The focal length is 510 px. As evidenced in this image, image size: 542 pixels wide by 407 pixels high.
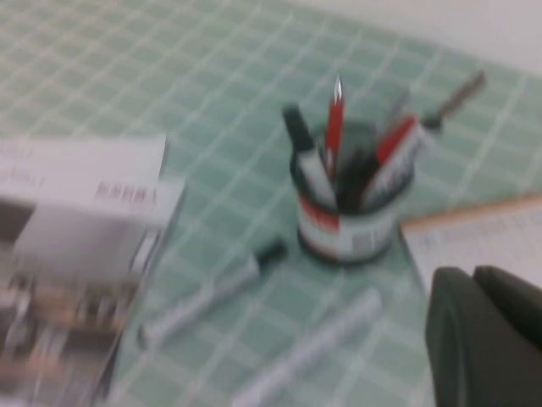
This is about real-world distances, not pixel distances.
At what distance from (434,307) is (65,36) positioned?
673 mm

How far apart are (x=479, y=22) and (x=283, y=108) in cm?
22.7

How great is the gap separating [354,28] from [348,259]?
339 millimetres

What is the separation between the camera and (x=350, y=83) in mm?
559

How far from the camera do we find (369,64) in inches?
22.66

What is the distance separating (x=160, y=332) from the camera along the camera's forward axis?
390mm

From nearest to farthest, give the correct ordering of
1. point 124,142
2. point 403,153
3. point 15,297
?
point 403,153
point 15,297
point 124,142

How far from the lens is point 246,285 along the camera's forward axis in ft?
1.37

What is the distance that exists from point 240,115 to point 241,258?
17.9 cm

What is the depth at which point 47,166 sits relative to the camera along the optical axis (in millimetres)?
519

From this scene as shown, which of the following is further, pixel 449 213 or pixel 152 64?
pixel 152 64

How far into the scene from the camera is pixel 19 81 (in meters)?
0.61

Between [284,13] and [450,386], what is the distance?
0.65m

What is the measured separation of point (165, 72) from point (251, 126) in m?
0.14

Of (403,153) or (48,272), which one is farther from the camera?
(48,272)

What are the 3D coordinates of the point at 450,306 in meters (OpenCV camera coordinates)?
(0.033, 0.017, 0.092)

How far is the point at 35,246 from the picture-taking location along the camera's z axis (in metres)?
0.46

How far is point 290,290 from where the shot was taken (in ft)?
1.35

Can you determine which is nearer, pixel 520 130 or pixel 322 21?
pixel 520 130

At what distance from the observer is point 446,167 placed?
48.3 centimetres

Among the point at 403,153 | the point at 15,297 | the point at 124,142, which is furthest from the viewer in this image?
the point at 124,142

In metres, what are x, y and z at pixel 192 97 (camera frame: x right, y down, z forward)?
(-0.079, -0.125, 0.569)

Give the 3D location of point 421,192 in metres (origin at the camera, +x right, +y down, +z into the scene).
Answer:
(0.143, -0.016, 0.466)
